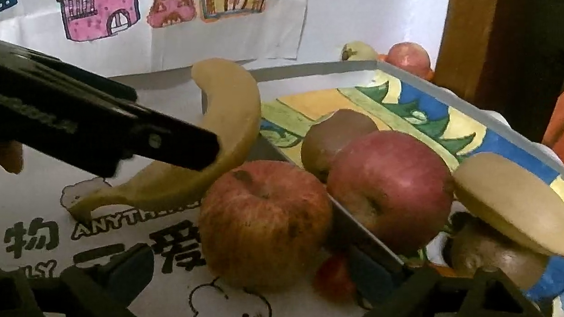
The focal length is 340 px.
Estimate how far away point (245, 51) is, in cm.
37.2
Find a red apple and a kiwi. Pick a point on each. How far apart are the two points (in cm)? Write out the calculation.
Red apple: pixel (265, 218), depth ≈ 13.8 cm
Kiwi: pixel (329, 136), depth ≈ 21.8 cm
Offset in the image plane ≈ 6.0 cm
Depth offset = 21.8 - 13.8 = 8.0 cm
Straight-line distance = √(offset in the image plane² + depth offset²) = √(6.0² + 8.0²) = 10.0 cm
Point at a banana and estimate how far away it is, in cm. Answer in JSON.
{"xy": [161, 185], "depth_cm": 18.0}
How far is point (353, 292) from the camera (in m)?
0.154
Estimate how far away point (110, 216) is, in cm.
20.5
